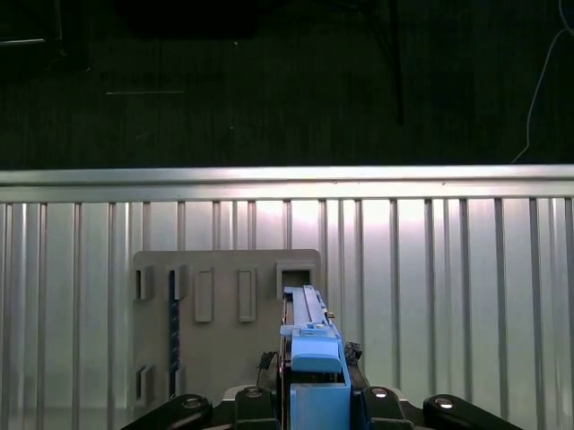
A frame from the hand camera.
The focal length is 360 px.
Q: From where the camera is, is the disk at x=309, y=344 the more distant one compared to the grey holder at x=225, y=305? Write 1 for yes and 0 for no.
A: 0
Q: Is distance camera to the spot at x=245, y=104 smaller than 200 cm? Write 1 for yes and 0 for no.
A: 1
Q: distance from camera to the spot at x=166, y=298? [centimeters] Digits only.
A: 38.6
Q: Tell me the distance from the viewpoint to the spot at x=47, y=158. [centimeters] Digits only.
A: 121.0
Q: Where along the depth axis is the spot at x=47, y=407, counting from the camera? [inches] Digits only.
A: 15.4
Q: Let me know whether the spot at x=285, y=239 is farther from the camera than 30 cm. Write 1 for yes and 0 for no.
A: 1
